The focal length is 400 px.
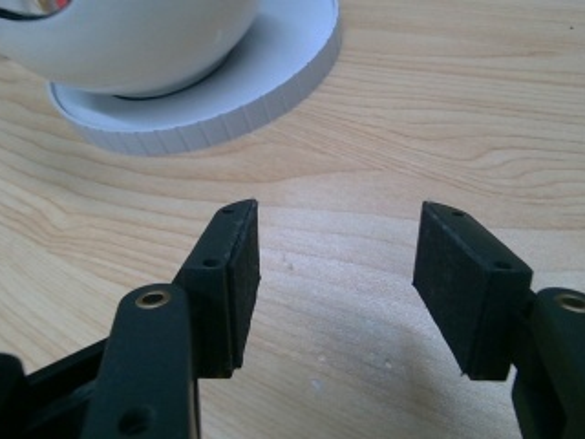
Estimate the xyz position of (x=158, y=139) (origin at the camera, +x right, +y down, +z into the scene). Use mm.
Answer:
(-62, -37, 186)

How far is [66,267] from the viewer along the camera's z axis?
0.164 metres

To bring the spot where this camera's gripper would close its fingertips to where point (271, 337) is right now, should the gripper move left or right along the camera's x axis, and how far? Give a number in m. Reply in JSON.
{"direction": "left", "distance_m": 0.020}

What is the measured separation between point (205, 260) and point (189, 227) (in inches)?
3.59

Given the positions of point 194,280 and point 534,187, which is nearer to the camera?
point 194,280

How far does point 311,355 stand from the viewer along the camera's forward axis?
0.125m

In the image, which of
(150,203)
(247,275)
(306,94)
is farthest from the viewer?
(306,94)

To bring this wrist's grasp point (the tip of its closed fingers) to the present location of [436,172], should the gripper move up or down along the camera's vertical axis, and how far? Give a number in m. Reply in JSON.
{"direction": "up", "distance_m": 0.025}

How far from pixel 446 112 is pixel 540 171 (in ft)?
0.154

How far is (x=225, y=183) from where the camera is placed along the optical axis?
174 mm

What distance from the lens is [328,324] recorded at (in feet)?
0.426

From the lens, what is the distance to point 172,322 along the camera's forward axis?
0.064 m

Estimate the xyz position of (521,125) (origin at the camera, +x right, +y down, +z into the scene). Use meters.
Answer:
(0.096, -0.039, 0.162)

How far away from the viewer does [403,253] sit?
139 mm

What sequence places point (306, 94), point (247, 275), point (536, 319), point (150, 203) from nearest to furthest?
1. point (536, 319)
2. point (247, 275)
3. point (150, 203)
4. point (306, 94)

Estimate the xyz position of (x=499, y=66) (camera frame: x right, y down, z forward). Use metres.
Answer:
(0.099, -0.073, 0.185)

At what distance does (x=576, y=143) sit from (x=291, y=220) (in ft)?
0.382

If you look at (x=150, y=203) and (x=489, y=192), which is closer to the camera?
(x=489, y=192)

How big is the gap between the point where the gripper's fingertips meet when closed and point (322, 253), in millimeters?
34

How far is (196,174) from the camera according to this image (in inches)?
7.10

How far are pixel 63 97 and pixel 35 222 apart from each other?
73 millimetres

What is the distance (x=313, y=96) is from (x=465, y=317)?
5.73 inches

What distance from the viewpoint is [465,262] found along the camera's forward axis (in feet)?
0.256

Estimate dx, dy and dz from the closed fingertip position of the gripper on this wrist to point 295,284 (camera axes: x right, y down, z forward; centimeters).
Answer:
(-1.2, 1.6, 2.8)

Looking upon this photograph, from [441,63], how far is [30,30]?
17.4 cm

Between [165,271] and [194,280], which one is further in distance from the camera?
[165,271]

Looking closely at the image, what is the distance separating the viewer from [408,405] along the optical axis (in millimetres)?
112
